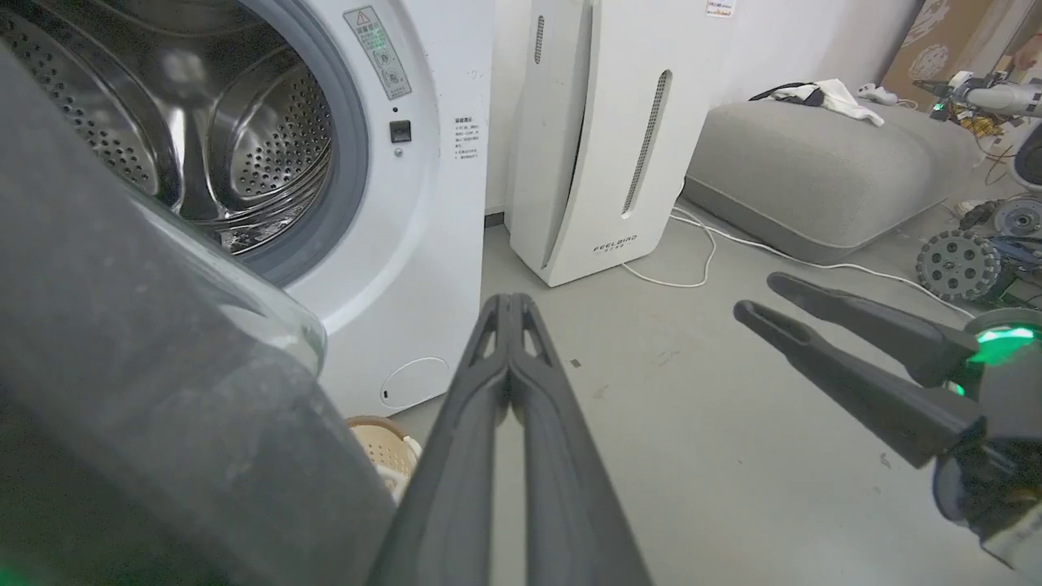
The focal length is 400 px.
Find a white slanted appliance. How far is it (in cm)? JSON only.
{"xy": [623, 54], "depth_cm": 64.9}
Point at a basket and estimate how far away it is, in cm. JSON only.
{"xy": [392, 448], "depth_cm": 49.9}
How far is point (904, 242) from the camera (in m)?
1.45
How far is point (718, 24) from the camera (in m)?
0.72
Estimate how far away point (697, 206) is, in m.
1.48
